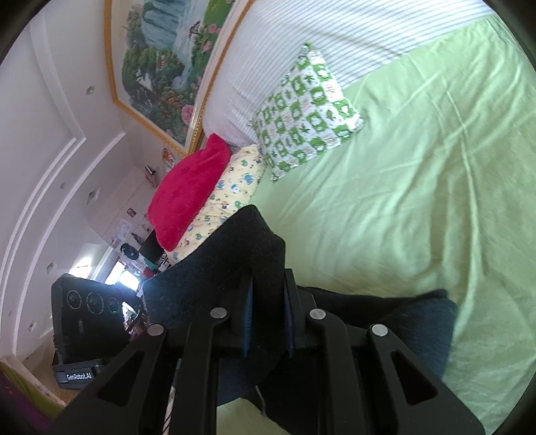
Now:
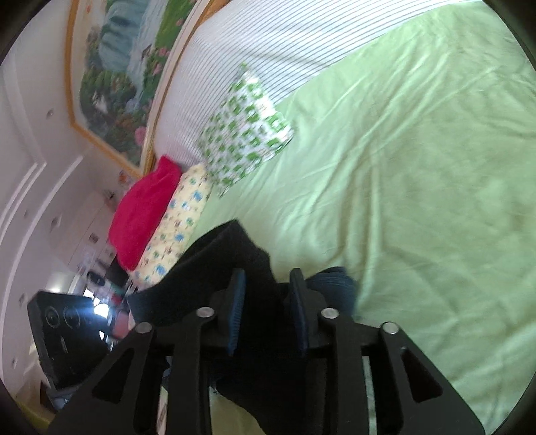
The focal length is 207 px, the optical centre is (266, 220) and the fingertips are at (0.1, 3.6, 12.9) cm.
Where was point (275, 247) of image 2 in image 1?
[350, 249]
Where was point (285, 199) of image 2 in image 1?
[360, 194]
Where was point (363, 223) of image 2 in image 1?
[461, 237]
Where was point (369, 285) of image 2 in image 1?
[467, 311]
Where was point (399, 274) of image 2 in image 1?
[501, 304]
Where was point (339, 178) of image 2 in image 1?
[425, 179]
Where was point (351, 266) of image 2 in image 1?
[448, 286]
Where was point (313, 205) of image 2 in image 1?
[396, 205]
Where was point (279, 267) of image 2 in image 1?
[356, 274]
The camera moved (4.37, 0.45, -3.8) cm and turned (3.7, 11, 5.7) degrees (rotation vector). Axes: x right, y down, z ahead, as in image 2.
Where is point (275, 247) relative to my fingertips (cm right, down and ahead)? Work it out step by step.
Match in image 1: (350, 249)
Lens distortion: too large to triangulate
Depth ≈ 27.0 cm
Right of the camera = (x - centre x) * depth / focal length = (275 - 266) * 27.0 / 207 = 1.2 cm
Down from the camera = (y - centre y) * depth / focal length = (247 - 220) * 27.0 / 207 = 3.5 cm
Offset = (right, down, depth) - fingertips = (1.2, 3.5, 27.0) - (0.1, 3.6, 12.9) = (1.1, -0.1, 14.1) cm
Between the fingers? no
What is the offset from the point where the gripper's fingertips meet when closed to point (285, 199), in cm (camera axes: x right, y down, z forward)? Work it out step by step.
Match in image 1: (360, 194)
Lens distortion: too large to triangulate
Depth ≈ 32.4 cm
Right of the camera = (x - centre x) * depth / focal length = (285 - 266) * 32.4 / 207 = 3.0 cm
Down from the camera = (y - centre y) * depth / focal length = (199 - 220) * 32.4 / 207 = -3.3 cm
Offset = (right, down, depth) - fingertips = (3.0, -3.3, 32.4) - (0.1, 3.6, 12.9) = (2.9, -6.9, 19.5) cm
Between the fingers? no
